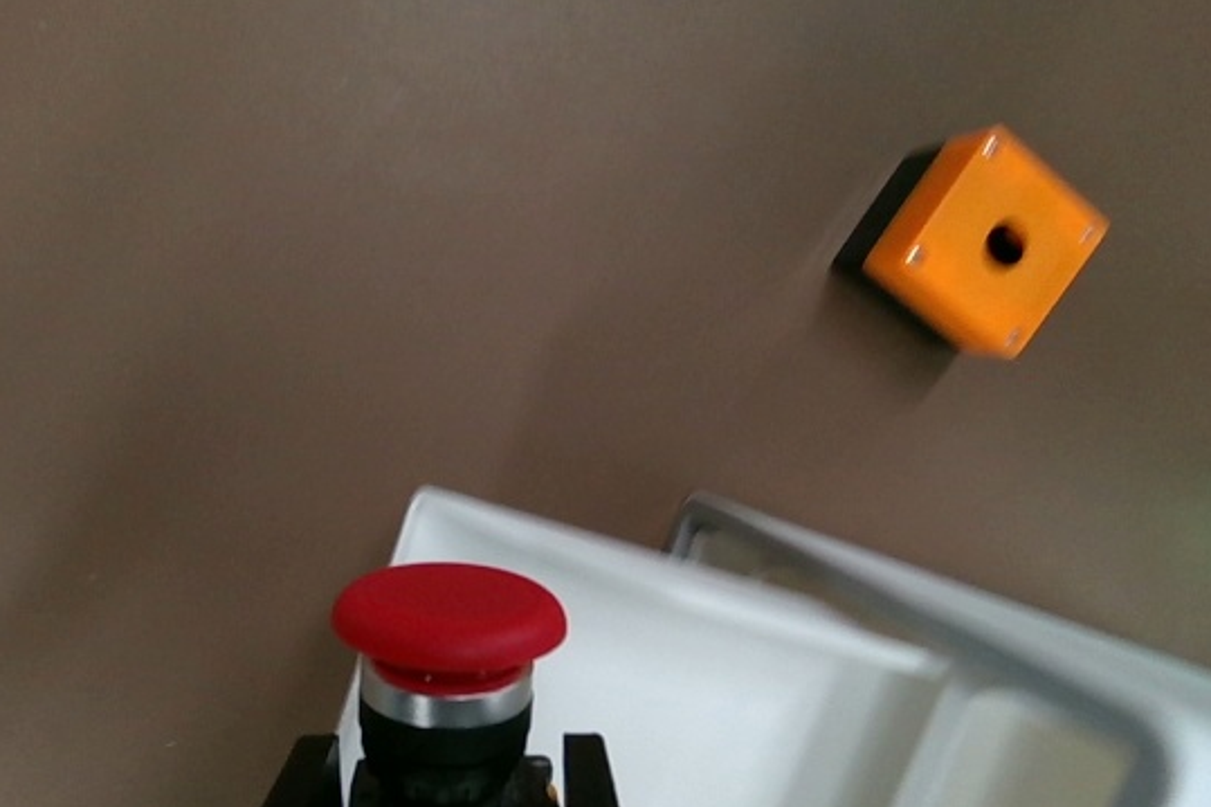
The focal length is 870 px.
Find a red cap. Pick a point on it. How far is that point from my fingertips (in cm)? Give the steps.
Where the fingertips would meet: pixel (448, 778), depth ≈ 16.4 cm
Red cap: pixel (452, 614), depth ≈ 14.0 cm
Forward = object depth - fingertip depth = 14.0 - 16.4 = -2.4 cm
Right of the fingertips ≈ 0.2 cm
Down from the fingertips ≈ -3.5 cm
Total distance = √(forward² + right² + down²) = √((-2.4)² + 0.2² + (-3.5)²) = 4.2 cm
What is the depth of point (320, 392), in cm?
42.2
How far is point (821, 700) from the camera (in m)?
0.318
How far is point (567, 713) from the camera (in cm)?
30.3
